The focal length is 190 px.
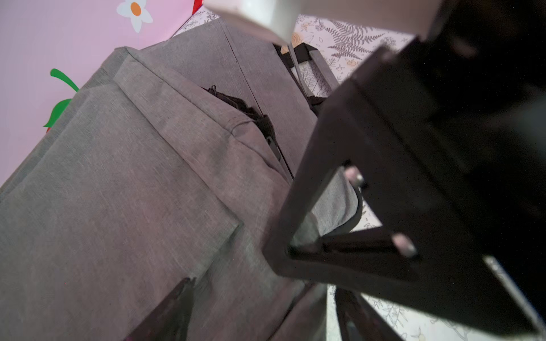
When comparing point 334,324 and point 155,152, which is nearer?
point 155,152

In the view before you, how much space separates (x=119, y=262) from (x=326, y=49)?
0.365 meters

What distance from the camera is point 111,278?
127 millimetres

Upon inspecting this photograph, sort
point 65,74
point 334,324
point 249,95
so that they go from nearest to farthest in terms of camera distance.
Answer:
point 334,324
point 249,95
point 65,74

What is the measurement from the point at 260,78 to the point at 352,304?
26.8 centimetres

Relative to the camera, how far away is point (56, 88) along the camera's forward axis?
0.994 feet

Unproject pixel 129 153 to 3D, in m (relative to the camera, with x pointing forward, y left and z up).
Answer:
(0.153, 0.112, 0.015)

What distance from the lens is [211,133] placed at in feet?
0.423

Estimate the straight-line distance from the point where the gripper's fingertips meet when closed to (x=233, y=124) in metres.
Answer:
0.090

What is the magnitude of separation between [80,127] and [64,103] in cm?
22.5

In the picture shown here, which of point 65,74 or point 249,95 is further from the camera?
point 65,74

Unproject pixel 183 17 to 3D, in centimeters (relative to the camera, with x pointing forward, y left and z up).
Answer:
(41.3, 18.4, 31.7)

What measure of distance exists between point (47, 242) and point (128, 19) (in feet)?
1.223

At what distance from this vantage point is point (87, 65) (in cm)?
32.2

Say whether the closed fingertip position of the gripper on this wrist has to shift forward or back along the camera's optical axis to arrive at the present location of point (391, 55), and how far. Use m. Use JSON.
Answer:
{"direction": "back", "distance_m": 0.050}

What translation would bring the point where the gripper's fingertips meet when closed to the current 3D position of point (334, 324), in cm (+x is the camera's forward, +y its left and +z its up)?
(9.5, -6.6, -9.1)

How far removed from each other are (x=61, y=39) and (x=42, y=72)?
5.4 centimetres

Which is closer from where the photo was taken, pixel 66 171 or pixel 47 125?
pixel 66 171

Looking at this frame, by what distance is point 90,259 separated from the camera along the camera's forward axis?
0.136 m

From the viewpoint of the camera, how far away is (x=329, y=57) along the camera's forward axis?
1.002 ft

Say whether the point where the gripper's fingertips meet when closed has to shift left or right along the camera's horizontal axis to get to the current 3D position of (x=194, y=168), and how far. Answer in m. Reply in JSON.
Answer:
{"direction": "left", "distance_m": 0.049}

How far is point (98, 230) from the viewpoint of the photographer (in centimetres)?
14.2

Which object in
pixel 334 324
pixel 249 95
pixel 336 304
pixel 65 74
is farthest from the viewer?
pixel 65 74

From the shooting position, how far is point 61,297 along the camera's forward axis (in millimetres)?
131

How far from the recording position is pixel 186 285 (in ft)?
0.279

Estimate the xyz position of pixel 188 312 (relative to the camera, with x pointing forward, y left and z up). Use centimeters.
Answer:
(8.7, 3.7, -6.0)

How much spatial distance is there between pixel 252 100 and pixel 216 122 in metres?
0.142
